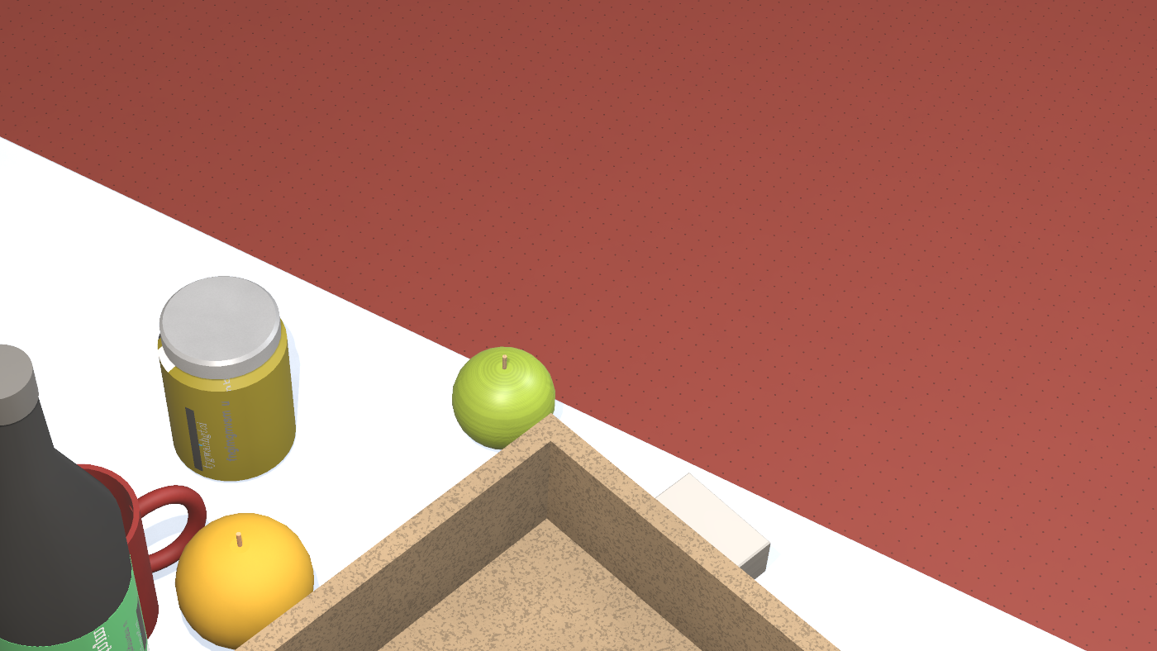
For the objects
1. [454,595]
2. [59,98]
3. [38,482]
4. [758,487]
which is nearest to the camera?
[38,482]

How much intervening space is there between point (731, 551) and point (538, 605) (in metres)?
0.11

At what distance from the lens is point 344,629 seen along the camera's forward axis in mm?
1106

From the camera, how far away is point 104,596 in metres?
0.97

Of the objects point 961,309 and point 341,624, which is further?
point 961,309

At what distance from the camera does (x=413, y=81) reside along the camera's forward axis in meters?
2.32

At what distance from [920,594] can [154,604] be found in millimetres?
421

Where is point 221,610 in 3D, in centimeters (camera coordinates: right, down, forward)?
(-18.4, 14.7, 110.5)

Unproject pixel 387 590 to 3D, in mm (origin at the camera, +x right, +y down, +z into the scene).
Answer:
(-100, 138, 1117)

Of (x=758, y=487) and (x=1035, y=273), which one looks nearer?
(x=758, y=487)

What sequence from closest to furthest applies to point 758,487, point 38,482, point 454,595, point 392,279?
1. point 38,482
2. point 454,595
3. point 758,487
4. point 392,279

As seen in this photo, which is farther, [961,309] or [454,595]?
[961,309]

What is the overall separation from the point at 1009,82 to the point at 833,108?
20.6 centimetres

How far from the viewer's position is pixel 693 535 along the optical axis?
1.12 metres

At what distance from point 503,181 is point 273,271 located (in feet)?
3.00

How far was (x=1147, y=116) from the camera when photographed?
2.33 meters

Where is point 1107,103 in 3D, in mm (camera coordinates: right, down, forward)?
(581, -243, 2343)

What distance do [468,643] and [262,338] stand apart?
0.20 metres

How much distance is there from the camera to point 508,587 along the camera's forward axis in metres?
1.18

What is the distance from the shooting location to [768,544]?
3.853 feet

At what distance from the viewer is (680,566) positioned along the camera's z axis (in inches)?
44.28

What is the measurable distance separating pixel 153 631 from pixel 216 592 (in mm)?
72

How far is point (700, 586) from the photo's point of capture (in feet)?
3.68
